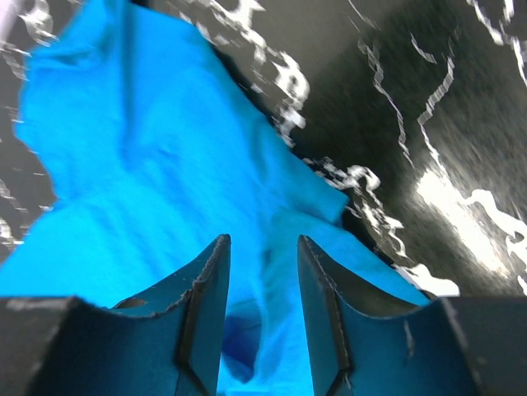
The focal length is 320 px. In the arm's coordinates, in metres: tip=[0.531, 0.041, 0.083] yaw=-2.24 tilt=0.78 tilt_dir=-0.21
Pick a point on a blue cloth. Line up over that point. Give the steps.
Blue cloth: pixel (163, 161)
Going straight down, the gripper lands at: (298, 218)
Error right in the image ≈ -0.101 m
Error up in the image ≈ 0.033 m
Image right, in the arm's axes = (cos(yaw), sin(yaw)) = (cos(-2.24), sin(-2.24)) = (-0.620, -0.784)
Image up, in the arm's axes = (-sin(yaw), cos(yaw)) = (0.784, -0.620)
Move = error right × image right + error up × image up = -0.101 × (-0.620, -0.784) + 0.033 × (0.784, -0.620) = (0.088, 0.059) m
Goal = tip + move = (0.531, 0.041) + (0.088, 0.059) = (0.619, 0.100) m
Distance to move = √(0.088² + 0.059²) = 0.106 m
Lined up before the move (within 0.02 m)? 0.106 ≥ 0.02, so no
